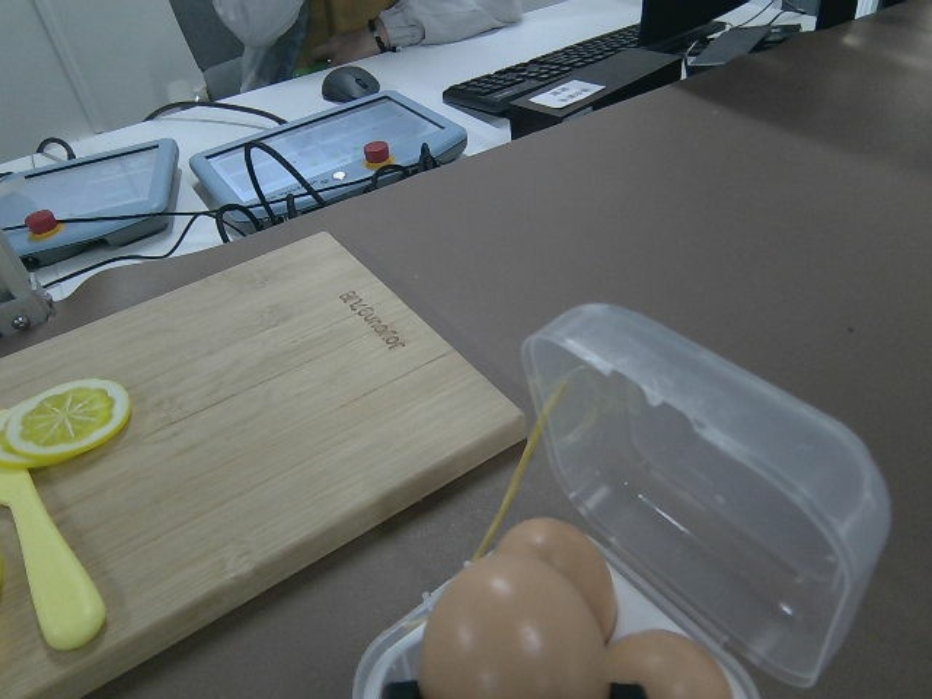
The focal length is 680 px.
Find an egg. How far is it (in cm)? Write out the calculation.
Location: (510, 629)
Endpoints: (425, 626), (597, 626)
Span in the image = 597 - 425 = 172 px
Real span ≈ 3.8 cm
Depth = focal length * real span / span in the image = 680 * 3.8 / 172 = 15.0 cm
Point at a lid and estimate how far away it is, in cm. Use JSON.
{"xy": [739, 506], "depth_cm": 21.5}
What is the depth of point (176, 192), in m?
0.84
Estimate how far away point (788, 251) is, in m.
0.43
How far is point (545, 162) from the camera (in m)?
0.57
